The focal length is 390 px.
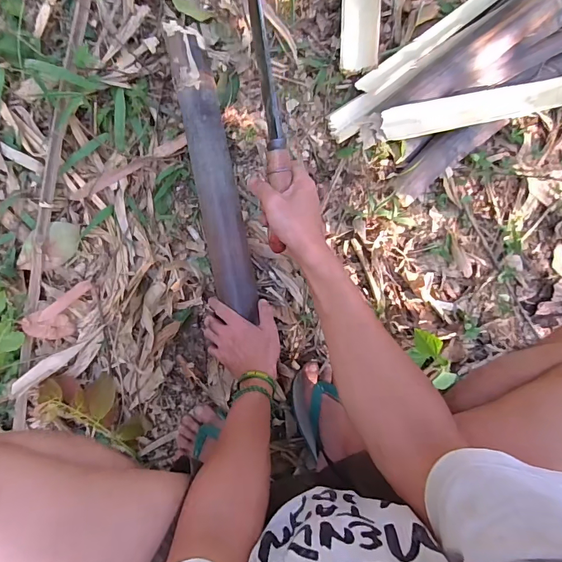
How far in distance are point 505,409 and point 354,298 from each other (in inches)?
6.99

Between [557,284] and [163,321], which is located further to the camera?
[557,284]

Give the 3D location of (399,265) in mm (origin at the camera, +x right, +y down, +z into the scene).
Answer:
(224, -31, 769)

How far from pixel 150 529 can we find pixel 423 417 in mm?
284

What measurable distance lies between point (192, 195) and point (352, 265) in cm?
33.0

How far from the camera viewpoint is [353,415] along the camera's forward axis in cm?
40.9

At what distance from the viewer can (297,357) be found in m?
0.73

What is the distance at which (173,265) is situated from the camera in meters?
0.69

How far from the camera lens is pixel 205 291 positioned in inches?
27.17

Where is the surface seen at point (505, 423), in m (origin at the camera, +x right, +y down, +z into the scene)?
(0.216, 0.138, 0.405)

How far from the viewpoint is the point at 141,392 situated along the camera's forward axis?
0.68 m

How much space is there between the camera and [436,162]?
753 mm

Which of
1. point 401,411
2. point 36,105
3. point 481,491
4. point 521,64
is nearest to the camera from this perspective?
point 481,491

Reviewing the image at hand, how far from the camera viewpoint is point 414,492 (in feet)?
1.20

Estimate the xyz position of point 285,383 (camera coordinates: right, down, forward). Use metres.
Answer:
(0.005, 0.186, 0.722)

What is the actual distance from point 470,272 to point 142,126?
67.6cm

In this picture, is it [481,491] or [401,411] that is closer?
[481,491]

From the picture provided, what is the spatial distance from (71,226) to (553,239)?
3.037 ft

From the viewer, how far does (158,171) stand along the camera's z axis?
70.3 cm

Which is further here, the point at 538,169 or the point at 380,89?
the point at 538,169

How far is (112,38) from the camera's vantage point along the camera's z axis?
0.66 meters

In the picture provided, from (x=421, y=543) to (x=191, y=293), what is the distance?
19.89 inches

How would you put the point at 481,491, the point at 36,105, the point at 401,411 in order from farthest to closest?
1. the point at 36,105
2. the point at 401,411
3. the point at 481,491
